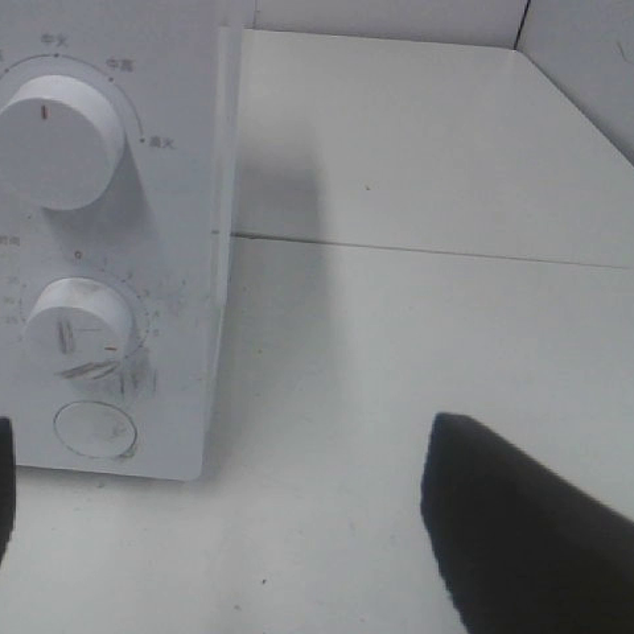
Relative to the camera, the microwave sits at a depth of 7.8 inches.
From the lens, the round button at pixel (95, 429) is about 11.2 inches away.
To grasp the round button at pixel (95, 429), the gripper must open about 1.4 inches.
